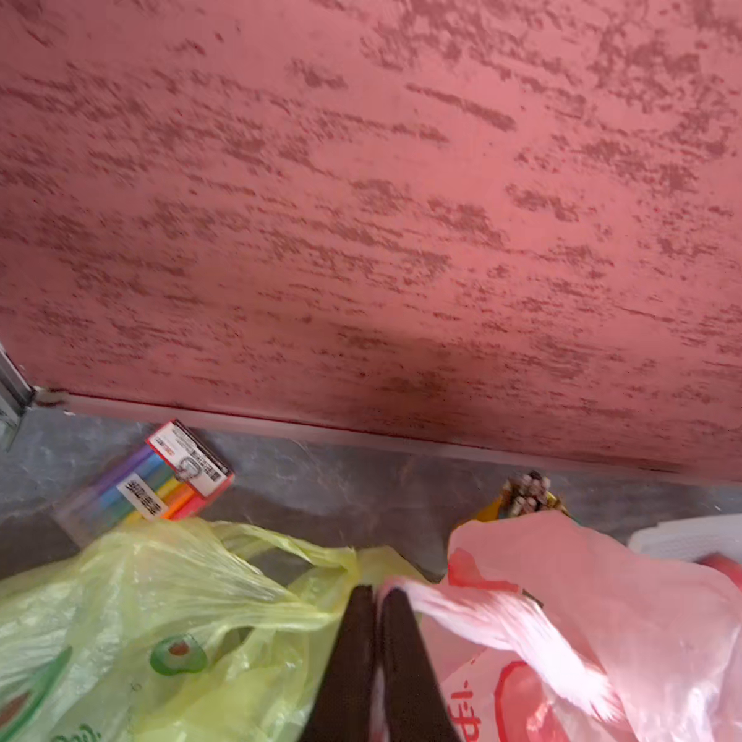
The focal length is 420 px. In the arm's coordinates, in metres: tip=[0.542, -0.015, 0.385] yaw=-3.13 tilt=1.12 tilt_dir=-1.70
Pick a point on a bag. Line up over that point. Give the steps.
Bag: pixel (145, 640)
Spot straight below the gripper: (274, 666)
Gap right in the picture ≈ -0.101 m
Gap up in the picture ≈ 0.014 m
Picture right, in the arm's axes = (cos(yaw), sin(yaw)) = (cos(-3.13), sin(-3.13)) = (-1.000, -0.012)
Picture up, in the arm's axes = (-sin(yaw), cos(yaw)) = (0.012, -1.000)
Move = gap right · picture right + gap up · picture up = -0.101 · (-1.000, -0.012) + 0.014 · (0.012, -1.000) = (0.101, -0.013) m
Goal = tip + move = (0.542, -0.015) + (0.101, -0.013) = (0.643, -0.028) m
Distance to move = √(0.101² + (-0.013)²) = 0.102 m
Lined up to begin with (within 0.02 m)? 0.102 ≥ 0.02, so no
